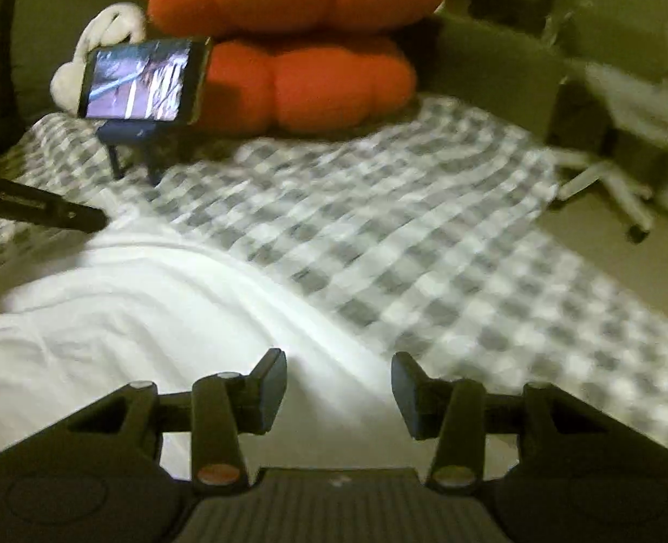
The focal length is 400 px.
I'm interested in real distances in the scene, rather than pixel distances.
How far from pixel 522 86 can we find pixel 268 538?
538 mm

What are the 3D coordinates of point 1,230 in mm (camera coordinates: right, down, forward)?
(-314, -37, 283)

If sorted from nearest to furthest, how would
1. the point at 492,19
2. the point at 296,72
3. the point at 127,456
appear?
1. the point at 127,456
2. the point at 296,72
3. the point at 492,19

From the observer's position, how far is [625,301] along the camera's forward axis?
241 mm

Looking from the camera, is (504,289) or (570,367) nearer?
(570,367)

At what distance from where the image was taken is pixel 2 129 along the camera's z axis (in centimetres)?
43.1

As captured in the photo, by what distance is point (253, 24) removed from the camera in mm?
347

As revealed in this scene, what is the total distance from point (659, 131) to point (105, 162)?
1.217 meters

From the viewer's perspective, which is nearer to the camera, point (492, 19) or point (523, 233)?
point (523, 233)

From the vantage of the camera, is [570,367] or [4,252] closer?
[570,367]

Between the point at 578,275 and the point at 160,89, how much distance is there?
0.366 metres

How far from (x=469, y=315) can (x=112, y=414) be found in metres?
0.190

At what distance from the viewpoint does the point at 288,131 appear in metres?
0.403

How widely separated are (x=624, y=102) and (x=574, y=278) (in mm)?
891

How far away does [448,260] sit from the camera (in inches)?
9.81

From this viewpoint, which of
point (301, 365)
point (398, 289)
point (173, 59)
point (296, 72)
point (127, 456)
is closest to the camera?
point (127, 456)

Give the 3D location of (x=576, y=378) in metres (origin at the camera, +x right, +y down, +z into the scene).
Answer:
(0.132, 0.059, 0.186)

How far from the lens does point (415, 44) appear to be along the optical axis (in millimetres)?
479

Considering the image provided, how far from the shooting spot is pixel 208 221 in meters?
0.268

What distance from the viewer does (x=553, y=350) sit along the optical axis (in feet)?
0.660

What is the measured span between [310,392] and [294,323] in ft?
0.124

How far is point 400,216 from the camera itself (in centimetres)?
27.5

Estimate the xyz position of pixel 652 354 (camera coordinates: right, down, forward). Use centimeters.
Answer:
(20.9, 5.6, 19.9)
